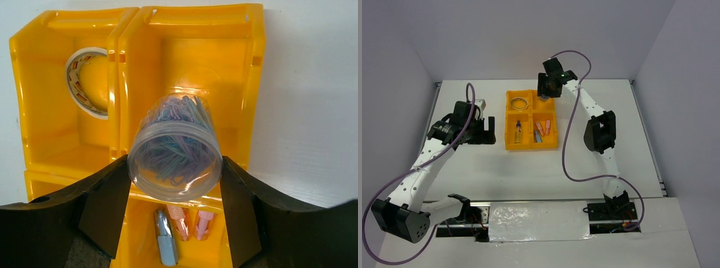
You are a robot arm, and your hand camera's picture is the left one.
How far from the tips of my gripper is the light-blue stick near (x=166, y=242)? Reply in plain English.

Straight-line range from the fingertips to the light-blue stick near (x=166, y=242): 19.6 centimetres.

